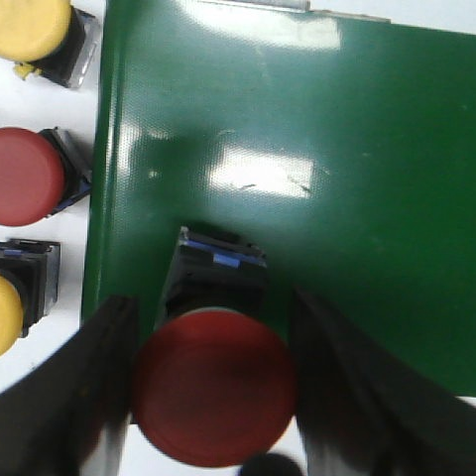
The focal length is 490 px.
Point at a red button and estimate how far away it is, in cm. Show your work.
Location: (14, 178)
Edge pixels: (12, 128), (12, 225)
Span in the image = 225 - 128 = 97 px
Actual span ~ 3.7 cm
Distance = focal length * actual span / span in the image = 490 * 3.7 / 97 = 18.7 cm
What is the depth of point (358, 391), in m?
0.081
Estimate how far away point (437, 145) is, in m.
0.197
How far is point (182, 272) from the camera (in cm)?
14.5
